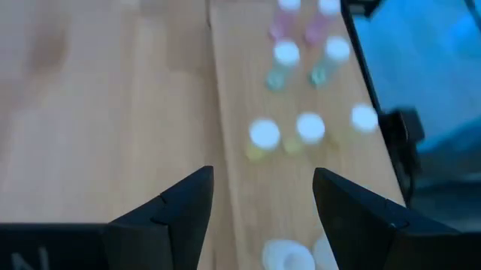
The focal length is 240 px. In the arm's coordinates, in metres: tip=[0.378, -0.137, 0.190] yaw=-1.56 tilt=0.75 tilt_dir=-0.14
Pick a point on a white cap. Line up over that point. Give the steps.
White cap: at (264, 133)
Where the gripper would land: (232, 212)
Error right in the image ≈ 0.023 m
Error up in the image ≈ 0.063 m
Image right, in the arm's axes = (cos(yaw), sin(yaw)) = (cos(-1.56), sin(-1.56)) = (0.011, -1.000)
Image up, in the arm's axes = (-sin(yaw), cos(yaw)) = (1.000, 0.011)
Move = error right × image right + error up × image up = 0.023 × (0.011, -1.000) + 0.063 × (1.000, 0.011) = (0.063, -0.022) m
Goal = tip + move = (0.378, -0.137) + (0.063, -0.022) = (0.441, -0.159) m
Length of the move = √(0.063² + (-0.022)²) = 0.067 m
Lined up already (within 0.02 m)? 0.067 ≥ 0.02, so no
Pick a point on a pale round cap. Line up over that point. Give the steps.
Pale round cap: at (338, 49)
Where the gripper would land: (232, 212)
Error right in the image ≈ 0.106 m
Error up in the image ≈ 0.163 m
Image right, in the arm's axes = (cos(yaw), sin(yaw)) = (cos(-1.56), sin(-1.56)) = (0.011, -1.000)
Image up, in the arm's axes = (-sin(yaw), cos(yaw)) = (1.000, 0.011)
Move = error right × image right + error up × image up = 0.106 × (0.011, -1.000) + 0.163 × (1.000, 0.011) = (0.164, -0.104) m
Goal = tip + move = (0.378, -0.137) + (0.164, -0.104) = (0.542, -0.241) m
Length of the move = √(0.164² + (-0.104)²) = 0.194 m
Lined up already (within 0.02 m)? 0.194 ≥ 0.02, so no
